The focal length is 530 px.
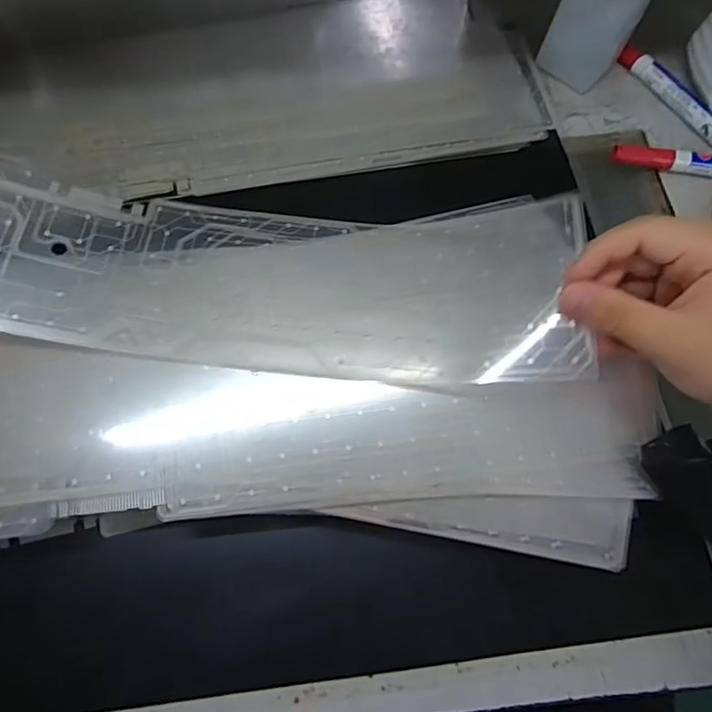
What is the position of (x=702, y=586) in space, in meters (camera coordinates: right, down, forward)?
(0.205, 0.136, 0.325)

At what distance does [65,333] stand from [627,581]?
0.359 m

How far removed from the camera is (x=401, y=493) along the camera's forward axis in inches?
11.93

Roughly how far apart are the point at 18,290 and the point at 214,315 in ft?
0.381

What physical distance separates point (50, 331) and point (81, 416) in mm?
54

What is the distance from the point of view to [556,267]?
301mm

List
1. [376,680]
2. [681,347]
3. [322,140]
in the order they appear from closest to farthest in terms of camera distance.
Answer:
[681,347], [376,680], [322,140]

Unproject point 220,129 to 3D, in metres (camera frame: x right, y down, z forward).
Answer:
(-0.108, -0.180, 0.409)

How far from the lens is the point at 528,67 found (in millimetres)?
440

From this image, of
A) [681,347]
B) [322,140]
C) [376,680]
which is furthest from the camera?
[322,140]

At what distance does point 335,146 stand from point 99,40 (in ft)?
0.742

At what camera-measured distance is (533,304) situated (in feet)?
1.001

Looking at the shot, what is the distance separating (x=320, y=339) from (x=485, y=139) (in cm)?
22.3

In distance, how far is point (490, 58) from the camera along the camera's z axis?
0.451 metres

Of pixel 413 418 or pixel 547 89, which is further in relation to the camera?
pixel 547 89

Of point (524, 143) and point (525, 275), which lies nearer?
point (525, 275)

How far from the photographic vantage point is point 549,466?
312 millimetres

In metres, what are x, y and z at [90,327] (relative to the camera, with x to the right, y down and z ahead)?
(-0.159, -0.017, 0.308)

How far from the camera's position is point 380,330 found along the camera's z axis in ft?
1.055

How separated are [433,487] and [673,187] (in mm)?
315

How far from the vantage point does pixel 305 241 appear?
0.341m

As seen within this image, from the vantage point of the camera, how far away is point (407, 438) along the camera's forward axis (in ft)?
1.006

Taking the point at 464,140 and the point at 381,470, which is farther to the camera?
the point at 464,140
